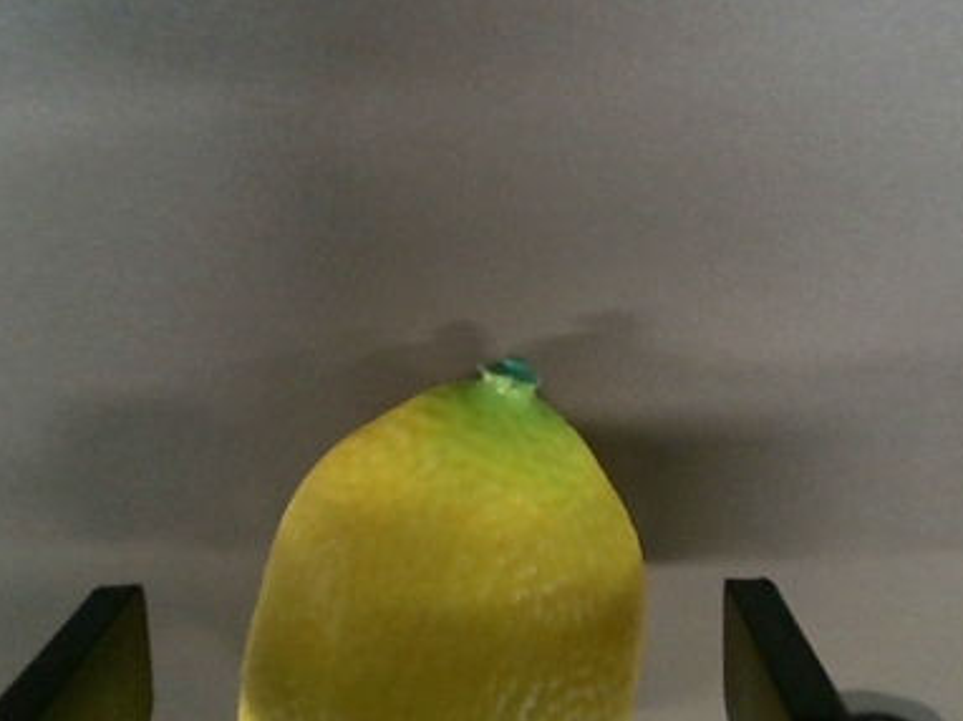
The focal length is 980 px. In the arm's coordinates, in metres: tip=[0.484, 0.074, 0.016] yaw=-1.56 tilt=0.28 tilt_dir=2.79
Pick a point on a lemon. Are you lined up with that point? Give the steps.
Lemon: pixel (439, 616)
Spot straight below the gripper: (438, 596)
Gap right in the picture ~ 0.005 m
Gap up in the picture ~ 0.020 m (as if seen from straight overhead; perspective puts the point's pixel below the landing spot)
Picture right, in the arm's axes = (cos(yaw), sin(yaw)) = (cos(-1.56), sin(-1.56)) = (0.011, -1.000)
Picture up, in the arm's axes = (-sin(yaw), cos(yaw)) = (1.000, 0.011)
Move = gap right * picture right + gap up * picture up = 0.005 * (0.011, -1.000) + 0.020 * (1.000, 0.011) = (0.020, -0.005) m
New position = tip + move = (0.484, 0.074) + (0.020, -0.005) = (0.504, 0.069) m
Length of the move = sqrt(0.020**2 + (-0.005)**2) = 0.021 m
Lined up (within 0.02 m)? 0.021 >= 0.02, so no
